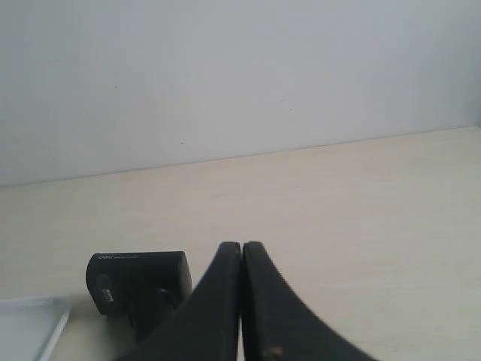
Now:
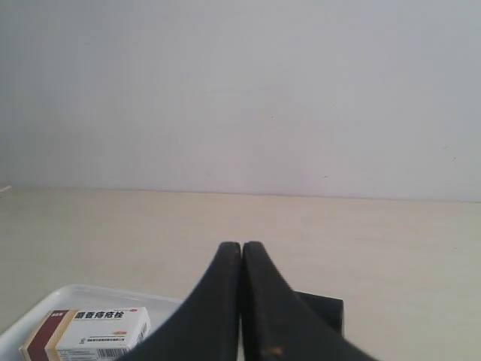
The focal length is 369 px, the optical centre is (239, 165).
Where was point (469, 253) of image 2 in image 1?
[308, 190]
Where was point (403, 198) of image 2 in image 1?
[254, 154]
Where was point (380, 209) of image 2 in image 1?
[234, 167]
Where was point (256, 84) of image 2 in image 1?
[87, 52]
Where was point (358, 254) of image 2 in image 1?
[215, 211]
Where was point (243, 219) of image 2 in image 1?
[98, 202]
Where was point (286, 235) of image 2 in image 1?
[145, 208]
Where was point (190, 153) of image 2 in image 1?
[23, 140]
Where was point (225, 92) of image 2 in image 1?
[53, 64]
